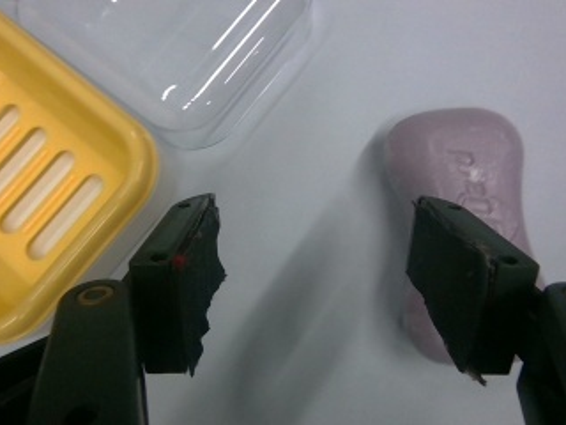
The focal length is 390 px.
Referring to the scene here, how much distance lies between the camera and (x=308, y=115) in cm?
17.2

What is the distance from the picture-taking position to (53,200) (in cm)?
15.9

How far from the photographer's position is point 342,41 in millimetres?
178

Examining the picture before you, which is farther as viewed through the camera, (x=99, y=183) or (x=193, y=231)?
(x=99, y=183)

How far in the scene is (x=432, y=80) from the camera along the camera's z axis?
173mm

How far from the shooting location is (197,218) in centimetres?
8.9

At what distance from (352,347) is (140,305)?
10.4cm

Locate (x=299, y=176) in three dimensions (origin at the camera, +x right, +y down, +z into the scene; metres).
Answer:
(0.007, -0.016, 0.167)

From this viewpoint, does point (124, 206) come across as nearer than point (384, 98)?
Yes

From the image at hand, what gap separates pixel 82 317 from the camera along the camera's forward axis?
62mm

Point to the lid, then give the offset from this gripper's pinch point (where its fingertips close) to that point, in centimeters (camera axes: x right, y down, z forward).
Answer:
(172, 54), offset (-6.0, -8.2, 6.6)

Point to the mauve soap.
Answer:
(457, 169)

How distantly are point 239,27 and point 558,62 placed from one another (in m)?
0.145

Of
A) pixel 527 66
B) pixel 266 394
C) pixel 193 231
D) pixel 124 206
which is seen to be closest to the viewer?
pixel 193 231

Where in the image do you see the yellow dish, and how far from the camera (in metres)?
(0,177), 0.162 metres

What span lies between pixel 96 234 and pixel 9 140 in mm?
77

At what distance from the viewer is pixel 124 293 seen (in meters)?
0.068

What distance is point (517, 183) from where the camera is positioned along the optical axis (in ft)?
0.439

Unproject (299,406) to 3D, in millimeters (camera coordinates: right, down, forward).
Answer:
(7, 76, 150)

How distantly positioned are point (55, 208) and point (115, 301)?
0.377 feet
